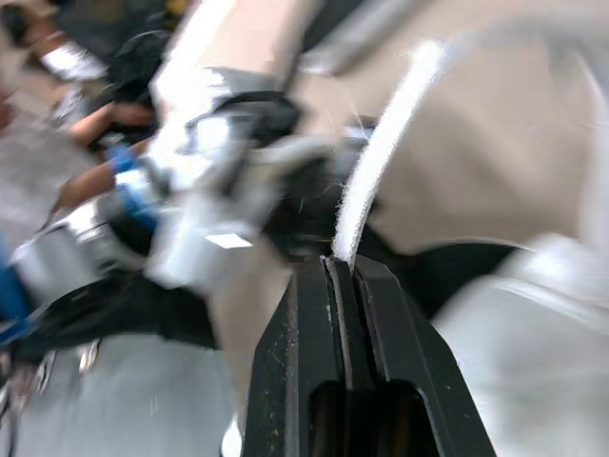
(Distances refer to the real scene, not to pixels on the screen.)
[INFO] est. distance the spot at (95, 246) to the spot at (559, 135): 0.29 m.
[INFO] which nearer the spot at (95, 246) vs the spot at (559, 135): The spot at (559, 135).
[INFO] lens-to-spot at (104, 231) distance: 0.26 m.
